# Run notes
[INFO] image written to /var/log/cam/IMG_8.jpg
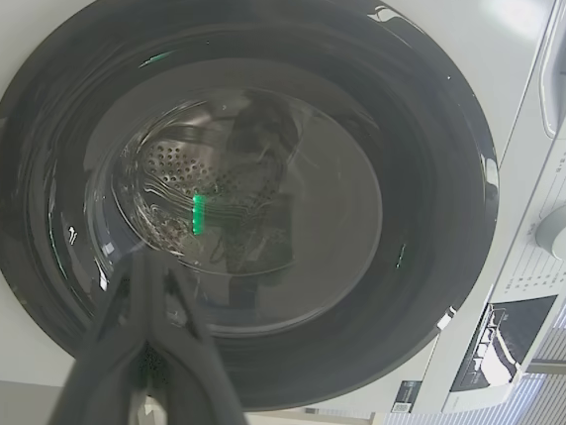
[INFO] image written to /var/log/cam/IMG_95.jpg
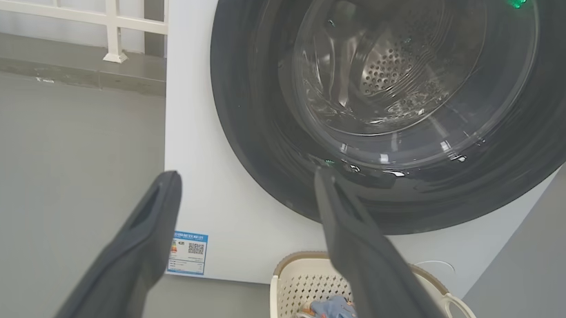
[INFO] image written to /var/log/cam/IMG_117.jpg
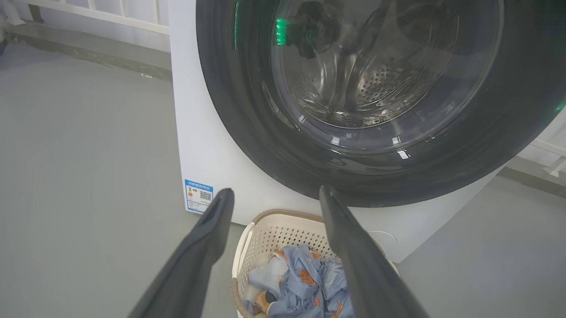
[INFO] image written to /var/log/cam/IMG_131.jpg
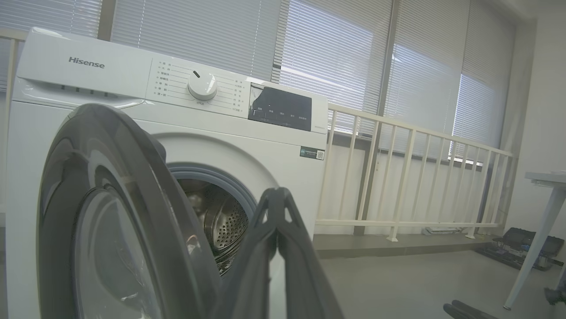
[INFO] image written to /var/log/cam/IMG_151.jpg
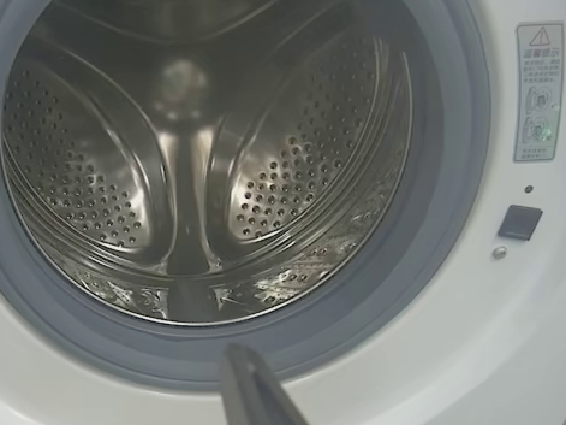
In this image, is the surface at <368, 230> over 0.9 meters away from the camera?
nope
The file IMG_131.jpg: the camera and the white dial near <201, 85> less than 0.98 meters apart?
yep
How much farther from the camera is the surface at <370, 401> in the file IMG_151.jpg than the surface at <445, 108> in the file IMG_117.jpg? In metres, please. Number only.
0.132
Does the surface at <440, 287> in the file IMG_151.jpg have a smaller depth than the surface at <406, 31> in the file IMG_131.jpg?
yep
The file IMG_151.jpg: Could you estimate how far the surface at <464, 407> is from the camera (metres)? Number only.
0.457
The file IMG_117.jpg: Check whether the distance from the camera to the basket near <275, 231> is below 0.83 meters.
yep
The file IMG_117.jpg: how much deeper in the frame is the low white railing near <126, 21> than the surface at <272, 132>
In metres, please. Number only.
0.654
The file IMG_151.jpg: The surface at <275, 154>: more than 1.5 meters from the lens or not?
nope
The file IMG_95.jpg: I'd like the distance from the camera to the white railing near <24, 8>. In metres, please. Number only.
0.976
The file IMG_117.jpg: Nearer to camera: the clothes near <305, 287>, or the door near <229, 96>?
door
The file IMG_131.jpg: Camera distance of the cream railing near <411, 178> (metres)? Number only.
1.481
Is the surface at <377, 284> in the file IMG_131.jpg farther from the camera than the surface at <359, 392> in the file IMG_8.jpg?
yep
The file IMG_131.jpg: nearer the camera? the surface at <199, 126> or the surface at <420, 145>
surface at <199, 126>
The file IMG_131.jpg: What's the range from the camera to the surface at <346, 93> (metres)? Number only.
1.389
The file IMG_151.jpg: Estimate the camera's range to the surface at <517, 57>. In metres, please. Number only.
0.374
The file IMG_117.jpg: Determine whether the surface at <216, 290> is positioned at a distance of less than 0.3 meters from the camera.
nope
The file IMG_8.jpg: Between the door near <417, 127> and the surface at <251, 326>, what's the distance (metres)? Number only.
0.281
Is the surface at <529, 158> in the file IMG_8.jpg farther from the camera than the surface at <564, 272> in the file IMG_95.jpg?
nope
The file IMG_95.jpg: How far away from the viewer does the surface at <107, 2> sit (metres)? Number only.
0.985
